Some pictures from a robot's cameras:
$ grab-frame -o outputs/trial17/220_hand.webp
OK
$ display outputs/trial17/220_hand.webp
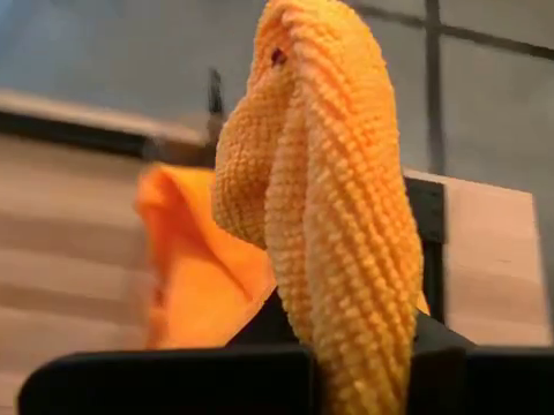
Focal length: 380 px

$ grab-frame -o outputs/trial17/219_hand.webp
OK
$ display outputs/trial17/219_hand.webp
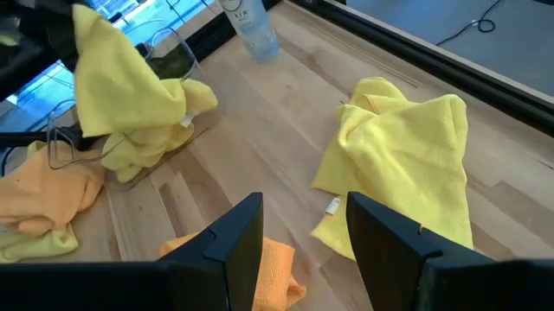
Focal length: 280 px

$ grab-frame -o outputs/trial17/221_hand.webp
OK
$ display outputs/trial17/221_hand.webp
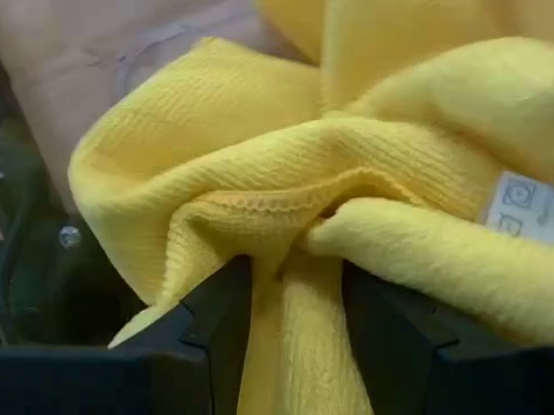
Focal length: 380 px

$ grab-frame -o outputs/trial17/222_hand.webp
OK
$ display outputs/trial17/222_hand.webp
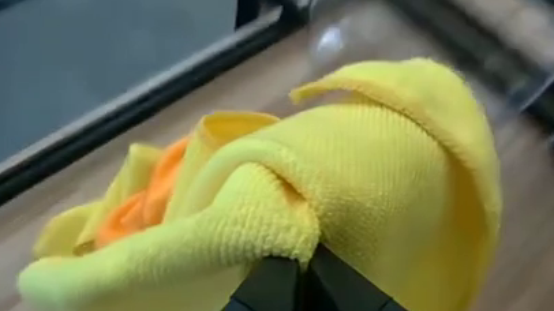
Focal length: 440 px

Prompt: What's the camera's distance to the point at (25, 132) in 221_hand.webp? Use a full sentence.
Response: From where the picture was taken, the point at (25, 132) in 221_hand.webp is about 18 cm away.

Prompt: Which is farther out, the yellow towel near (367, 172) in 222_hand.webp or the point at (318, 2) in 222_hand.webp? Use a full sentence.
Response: Of the yellow towel near (367, 172) in 222_hand.webp and the point at (318, 2) in 222_hand.webp, the more remote from the camera is the point at (318, 2) in 222_hand.webp.

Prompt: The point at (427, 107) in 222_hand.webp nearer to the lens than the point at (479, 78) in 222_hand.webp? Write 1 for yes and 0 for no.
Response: 1

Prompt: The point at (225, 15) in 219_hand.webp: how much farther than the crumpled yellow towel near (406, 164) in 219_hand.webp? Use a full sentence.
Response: The additional distance from the camera to the point at (225, 15) in 219_hand.webp, beyond the crumpled yellow towel near (406, 164) in 219_hand.webp, is 31 cm.

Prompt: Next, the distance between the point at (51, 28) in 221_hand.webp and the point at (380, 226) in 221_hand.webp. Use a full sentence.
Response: The vector from the point at (51, 28) in 221_hand.webp to the point at (380, 226) in 221_hand.webp has a length of 18 cm.

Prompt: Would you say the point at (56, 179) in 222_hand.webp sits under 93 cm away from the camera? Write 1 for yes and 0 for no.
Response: 1

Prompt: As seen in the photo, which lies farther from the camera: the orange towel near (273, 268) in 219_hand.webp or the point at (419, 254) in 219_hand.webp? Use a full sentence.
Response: Of the orange towel near (273, 268) in 219_hand.webp and the point at (419, 254) in 219_hand.webp, the more distant from the viewpoint is the orange towel near (273, 268) in 219_hand.webp.

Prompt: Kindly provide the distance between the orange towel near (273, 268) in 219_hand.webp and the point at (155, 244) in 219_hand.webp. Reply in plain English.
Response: Straight-line distance, the orange towel near (273, 268) in 219_hand.webp to the point at (155, 244) in 219_hand.webp: 21 cm.

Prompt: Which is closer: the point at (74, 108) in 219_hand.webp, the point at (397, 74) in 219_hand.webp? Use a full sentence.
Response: The point at (74, 108) in 219_hand.webp and the point at (397, 74) in 219_hand.webp differ in depth, and the closer of them is the point at (397, 74) in 219_hand.webp.

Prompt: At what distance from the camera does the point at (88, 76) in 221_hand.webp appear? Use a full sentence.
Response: Looking through the camera, the point at (88, 76) in 221_hand.webp is about 17 cm away.

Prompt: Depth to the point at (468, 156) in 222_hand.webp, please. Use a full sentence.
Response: Relative to the camera, the point at (468, 156) in 222_hand.webp sits at a depth of 14 cm.

